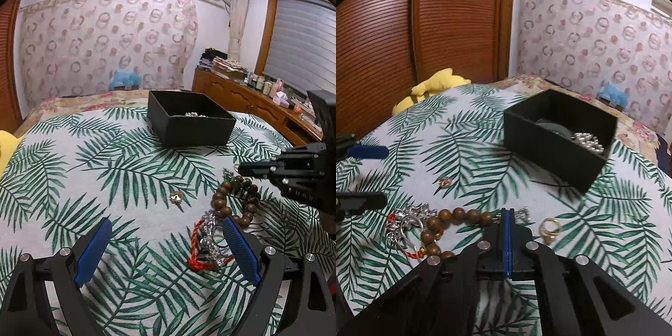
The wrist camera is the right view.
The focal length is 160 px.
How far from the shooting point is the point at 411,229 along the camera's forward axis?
0.137 meters

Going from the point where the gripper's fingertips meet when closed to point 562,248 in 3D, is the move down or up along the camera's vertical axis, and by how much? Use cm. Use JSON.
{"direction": "down", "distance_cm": 3.3}

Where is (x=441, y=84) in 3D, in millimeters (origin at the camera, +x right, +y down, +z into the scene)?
(-274, -363, 587)

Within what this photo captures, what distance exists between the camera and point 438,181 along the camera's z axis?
0.180 metres

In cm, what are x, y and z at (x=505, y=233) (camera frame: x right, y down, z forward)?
(0.1, 3.8, 8.9)

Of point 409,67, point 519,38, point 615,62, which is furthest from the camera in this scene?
point 519,38

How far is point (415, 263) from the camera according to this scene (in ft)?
0.371

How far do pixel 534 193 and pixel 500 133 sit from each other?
11.4 centimetres

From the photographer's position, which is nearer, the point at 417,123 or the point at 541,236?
the point at 541,236

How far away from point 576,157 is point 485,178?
10.2 centimetres

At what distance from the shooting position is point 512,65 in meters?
2.007

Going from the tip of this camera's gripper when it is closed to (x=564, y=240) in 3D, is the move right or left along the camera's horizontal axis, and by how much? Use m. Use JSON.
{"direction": "right", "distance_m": 0.054}

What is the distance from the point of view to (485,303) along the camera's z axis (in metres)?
0.095

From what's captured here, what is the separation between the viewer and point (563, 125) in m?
0.257

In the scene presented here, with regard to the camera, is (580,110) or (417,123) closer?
(580,110)

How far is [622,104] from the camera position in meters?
1.339

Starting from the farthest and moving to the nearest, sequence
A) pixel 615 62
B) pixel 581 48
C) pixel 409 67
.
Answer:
pixel 581 48, pixel 615 62, pixel 409 67

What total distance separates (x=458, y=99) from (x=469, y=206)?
0.276 metres

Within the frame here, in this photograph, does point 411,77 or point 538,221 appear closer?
point 538,221

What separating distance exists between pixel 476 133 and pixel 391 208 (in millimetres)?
164

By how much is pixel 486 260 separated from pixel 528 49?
7.735 feet

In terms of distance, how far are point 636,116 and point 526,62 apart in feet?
5.264

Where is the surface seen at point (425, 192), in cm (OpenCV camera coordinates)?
(-9.2, 2.8, 16.9)

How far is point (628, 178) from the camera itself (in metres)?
0.184

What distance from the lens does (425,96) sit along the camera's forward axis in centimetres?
58.5

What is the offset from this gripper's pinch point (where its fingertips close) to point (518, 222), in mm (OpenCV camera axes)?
(10, 11, 20)

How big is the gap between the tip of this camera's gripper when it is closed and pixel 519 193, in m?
0.047
